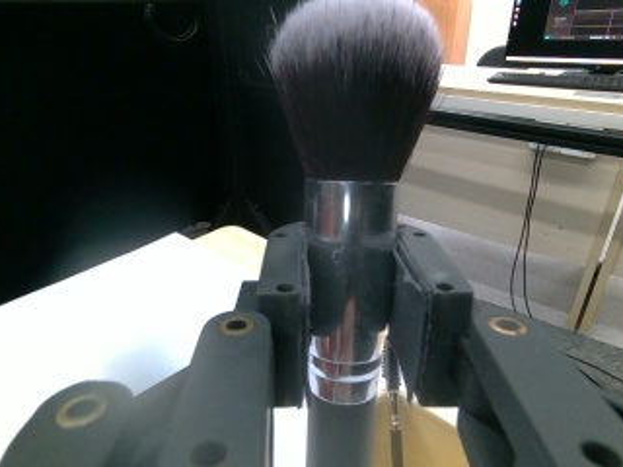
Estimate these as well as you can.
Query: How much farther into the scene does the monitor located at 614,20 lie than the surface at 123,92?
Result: Roughly 18 centimetres.
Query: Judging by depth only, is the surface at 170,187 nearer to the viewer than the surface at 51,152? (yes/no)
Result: No.
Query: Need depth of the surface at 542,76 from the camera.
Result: Roughly 137 centimetres.
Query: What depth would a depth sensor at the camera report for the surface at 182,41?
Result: Roughly 128 centimetres.
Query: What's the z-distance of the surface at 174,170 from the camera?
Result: Roughly 135 centimetres.
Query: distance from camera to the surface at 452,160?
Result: Roughly 142 centimetres.
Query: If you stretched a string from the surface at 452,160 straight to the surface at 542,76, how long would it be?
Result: Roughly 39 centimetres.
